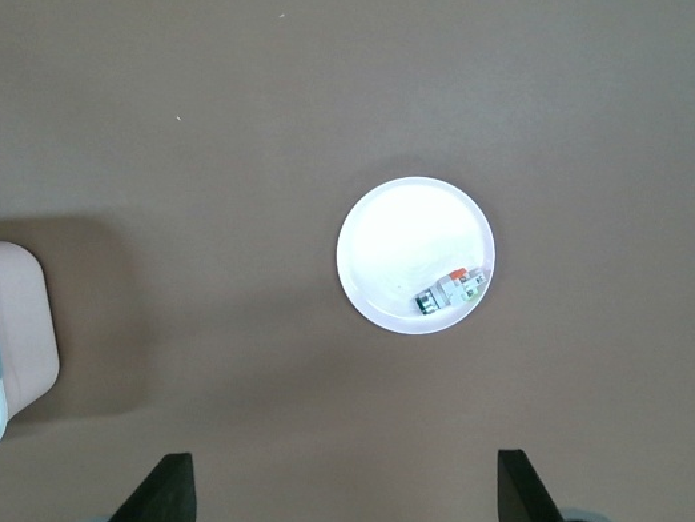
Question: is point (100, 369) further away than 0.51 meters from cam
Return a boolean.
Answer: True

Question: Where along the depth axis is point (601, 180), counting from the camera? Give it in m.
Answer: 0.583

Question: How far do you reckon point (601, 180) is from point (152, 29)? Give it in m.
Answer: 0.544

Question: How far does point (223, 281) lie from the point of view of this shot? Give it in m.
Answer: 0.635

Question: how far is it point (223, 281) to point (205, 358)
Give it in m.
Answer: 0.101

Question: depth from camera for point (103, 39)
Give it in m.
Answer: 0.609

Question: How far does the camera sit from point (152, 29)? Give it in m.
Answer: 0.603

